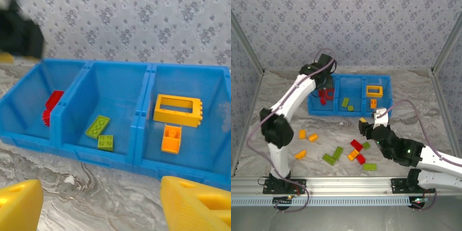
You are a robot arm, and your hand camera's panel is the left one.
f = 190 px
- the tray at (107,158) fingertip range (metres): 0.25
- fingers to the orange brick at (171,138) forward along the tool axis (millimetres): 235
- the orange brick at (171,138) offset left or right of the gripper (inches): right: 5
